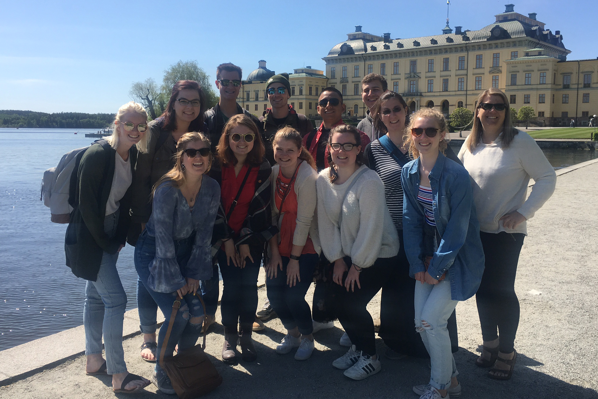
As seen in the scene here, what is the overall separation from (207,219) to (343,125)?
3.87 ft

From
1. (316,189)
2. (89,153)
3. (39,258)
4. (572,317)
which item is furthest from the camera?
(39,258)

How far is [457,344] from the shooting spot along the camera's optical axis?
3.37 m

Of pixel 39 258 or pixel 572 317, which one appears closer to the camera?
pixel 572 317

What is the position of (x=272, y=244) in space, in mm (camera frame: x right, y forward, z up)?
(-208, 3680, -352)

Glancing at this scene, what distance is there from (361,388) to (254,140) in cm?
193

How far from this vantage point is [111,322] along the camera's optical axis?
3164mm

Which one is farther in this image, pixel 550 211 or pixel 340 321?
pixel 550 211

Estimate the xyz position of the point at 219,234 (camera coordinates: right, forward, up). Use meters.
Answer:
(-0.59, 3.46, -0.25)

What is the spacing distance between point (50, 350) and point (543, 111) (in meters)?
68.4

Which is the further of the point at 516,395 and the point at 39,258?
the point at 39,258

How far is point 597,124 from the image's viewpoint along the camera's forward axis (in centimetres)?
5500

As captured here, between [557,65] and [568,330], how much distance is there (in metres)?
69.0

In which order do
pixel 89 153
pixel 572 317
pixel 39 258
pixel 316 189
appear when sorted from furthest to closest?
pixel 39 258 > pixel 572 317 > pixel 316 189 > pixel 89 153

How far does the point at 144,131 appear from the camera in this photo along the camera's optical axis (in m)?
3.27

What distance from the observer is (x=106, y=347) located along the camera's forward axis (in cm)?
311

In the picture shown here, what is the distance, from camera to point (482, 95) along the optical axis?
340cm

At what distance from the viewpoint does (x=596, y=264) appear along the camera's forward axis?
5793 mm

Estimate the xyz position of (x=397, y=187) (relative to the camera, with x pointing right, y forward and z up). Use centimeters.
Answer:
(71, 341, 9)

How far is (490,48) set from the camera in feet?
221

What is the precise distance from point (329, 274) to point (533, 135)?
4214cm

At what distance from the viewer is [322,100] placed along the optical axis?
4.40 m

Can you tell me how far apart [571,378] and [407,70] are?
254 feet
